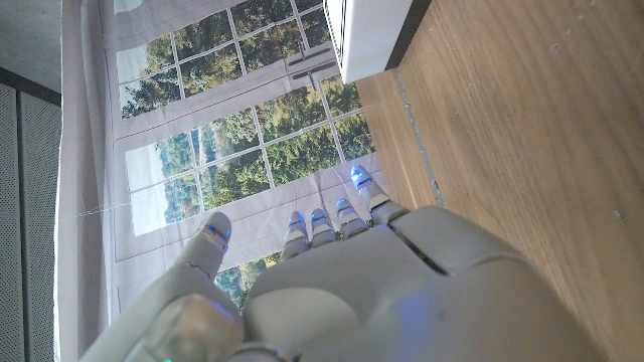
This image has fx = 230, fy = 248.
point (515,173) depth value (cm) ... 16.7
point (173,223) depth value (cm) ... 59.6
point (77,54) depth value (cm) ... 70.7
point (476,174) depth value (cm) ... 21.0
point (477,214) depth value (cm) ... 22.5
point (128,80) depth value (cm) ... 70.1
